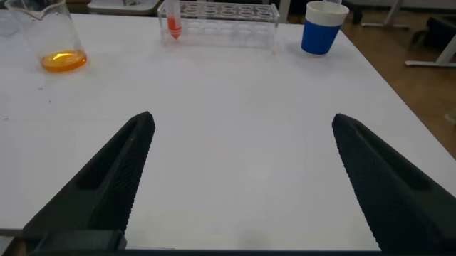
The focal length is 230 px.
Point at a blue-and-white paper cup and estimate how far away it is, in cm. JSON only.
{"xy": [318, 20], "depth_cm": 43.7}
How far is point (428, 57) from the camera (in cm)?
215.7
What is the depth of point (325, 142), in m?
0.31
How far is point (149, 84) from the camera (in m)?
0.39
